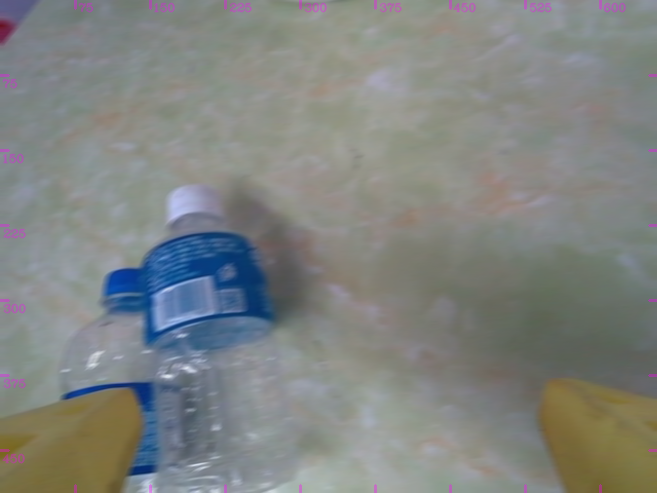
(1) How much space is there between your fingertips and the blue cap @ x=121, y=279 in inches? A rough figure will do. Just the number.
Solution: 7
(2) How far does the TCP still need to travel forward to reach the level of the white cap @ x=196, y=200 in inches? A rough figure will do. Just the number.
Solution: 6
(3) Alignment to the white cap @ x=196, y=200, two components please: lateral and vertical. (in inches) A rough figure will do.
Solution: left 3 and up 0
